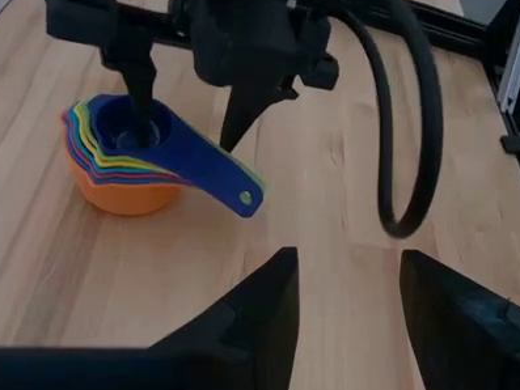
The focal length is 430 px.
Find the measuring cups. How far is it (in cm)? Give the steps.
Position in the image: (132, 156)
Edges: (66, 153), (233, 157)
Apparent size = sqrt((233 - 66)^2 + (157 - 153)^2) = 167 px
Real size: about 11.2 cm
Distance = focal length * real size / apparent size = 430 * 11.2 / 167 = 28.8 cm
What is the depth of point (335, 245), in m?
0.38
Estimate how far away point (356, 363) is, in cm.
32.7
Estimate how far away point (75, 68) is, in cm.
39.2
